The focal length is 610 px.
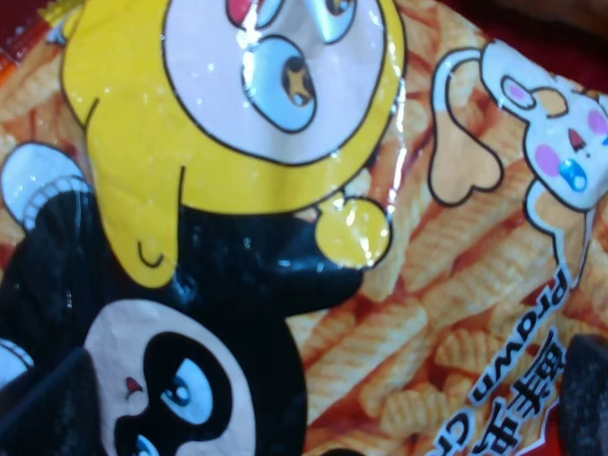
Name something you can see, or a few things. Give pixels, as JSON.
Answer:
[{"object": "bag", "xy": [316, 421]}]

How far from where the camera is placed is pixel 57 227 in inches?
3.99

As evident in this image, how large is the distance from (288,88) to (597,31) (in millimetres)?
143

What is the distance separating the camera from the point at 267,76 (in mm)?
96

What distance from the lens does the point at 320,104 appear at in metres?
0.098

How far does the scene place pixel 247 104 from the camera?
0.313ft

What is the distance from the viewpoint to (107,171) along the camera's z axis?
9.8cm

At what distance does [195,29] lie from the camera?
0.317 feet

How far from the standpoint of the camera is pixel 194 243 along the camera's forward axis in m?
0.096

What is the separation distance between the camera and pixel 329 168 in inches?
3.80

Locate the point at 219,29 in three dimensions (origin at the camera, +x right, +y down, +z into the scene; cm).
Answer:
(-1.3, -3.1, 9.6)

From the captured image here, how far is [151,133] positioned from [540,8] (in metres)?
0.147

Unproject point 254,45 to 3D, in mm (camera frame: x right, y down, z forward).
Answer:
(-8, -29, 96)
